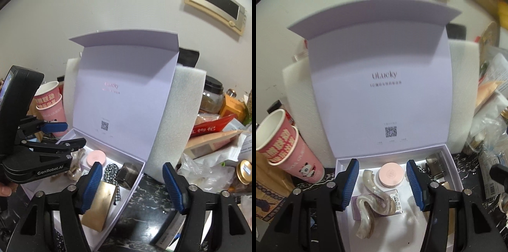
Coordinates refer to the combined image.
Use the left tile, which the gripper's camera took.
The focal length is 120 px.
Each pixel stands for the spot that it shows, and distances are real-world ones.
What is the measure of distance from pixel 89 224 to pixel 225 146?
292 millimetres

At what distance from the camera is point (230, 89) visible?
0.32 meters

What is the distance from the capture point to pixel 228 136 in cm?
14.8

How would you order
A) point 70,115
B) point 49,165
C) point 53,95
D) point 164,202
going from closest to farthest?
point 49,165 < point 164,202 < point 53,95 < point 70,115

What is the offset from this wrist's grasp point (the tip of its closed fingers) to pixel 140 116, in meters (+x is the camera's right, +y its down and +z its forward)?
(0.018, -0.061, 0.095)

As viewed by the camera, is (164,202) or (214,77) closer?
(164,202)

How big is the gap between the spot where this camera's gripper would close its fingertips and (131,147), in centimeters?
12.1

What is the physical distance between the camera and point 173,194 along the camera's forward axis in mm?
70

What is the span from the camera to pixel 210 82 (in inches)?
10.44

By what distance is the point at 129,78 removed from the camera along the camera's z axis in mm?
212

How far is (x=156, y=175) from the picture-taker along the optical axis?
0.25 metres

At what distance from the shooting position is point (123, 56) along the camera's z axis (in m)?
0.21

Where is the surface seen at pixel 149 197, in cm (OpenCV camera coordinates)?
(5.4, 16.4, 23.4)

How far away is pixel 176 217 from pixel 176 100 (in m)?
0.23

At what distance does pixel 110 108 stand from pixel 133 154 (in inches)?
4.32

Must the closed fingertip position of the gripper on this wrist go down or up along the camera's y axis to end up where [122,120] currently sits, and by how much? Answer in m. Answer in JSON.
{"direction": "up", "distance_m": 0.055}

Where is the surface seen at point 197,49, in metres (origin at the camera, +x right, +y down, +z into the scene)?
(0.245, -0.276, 0.297)

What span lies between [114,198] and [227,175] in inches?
9.08

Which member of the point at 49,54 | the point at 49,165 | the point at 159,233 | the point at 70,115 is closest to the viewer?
the point at 49,165

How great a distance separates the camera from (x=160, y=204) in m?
0.22

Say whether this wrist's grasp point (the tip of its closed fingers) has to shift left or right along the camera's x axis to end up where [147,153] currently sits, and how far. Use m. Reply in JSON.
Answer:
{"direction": "right", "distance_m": 0.036}

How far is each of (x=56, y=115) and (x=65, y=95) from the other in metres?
0.07

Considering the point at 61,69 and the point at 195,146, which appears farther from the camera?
the point at 61,69

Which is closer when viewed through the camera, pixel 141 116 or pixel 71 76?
pixel 141 116

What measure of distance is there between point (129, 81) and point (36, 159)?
195mm

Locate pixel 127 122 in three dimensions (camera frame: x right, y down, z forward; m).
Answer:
(0.002, -0.008, 0.236)

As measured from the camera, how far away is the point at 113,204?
0.713ft
